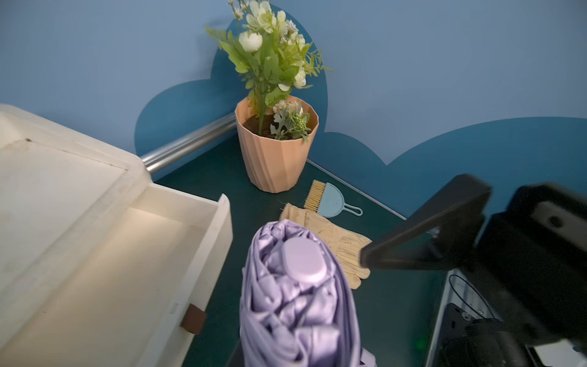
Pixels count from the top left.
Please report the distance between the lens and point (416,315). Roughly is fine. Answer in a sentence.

The estimated depth of point (416,315) from the camera is 429 mm.

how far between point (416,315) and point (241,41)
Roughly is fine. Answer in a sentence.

Measured point to point, point (416,315) and point (241,41) are 612 mm apart.

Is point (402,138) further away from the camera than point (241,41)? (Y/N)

Y.

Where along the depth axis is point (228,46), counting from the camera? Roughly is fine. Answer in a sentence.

The camera sees point (228,46) at a depth of 391 mm.

